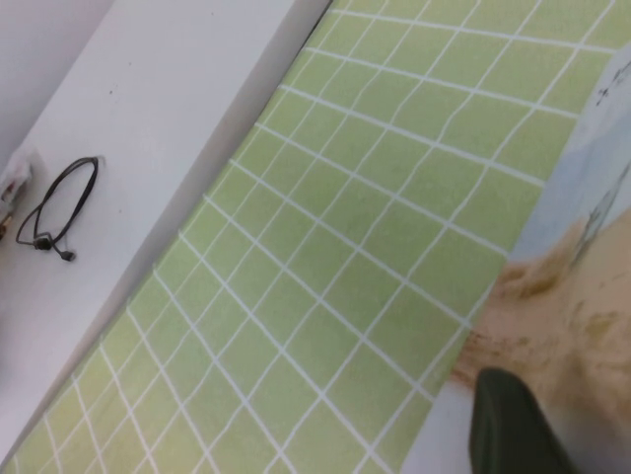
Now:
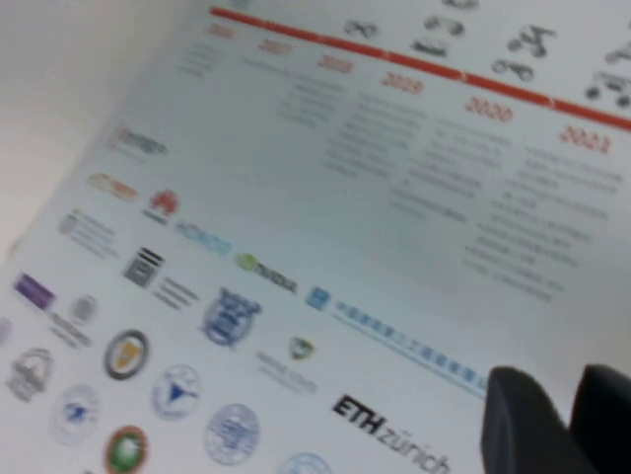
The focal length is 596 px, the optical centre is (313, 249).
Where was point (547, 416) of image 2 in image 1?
on the gripper
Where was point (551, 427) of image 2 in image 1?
on the gripper
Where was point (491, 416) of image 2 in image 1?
on the gripper
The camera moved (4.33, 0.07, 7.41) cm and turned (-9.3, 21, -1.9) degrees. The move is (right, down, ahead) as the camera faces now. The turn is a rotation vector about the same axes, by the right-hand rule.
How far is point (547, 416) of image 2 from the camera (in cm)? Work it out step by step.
Match in image 1: it moves with the camera, so can't triangulate
Depth by eye ≈ 9.5 cm
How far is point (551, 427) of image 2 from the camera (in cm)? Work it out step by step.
Match in image 1: it moves with the camera, so can't triangulate
Depth by eye ≈ 9.2 cm
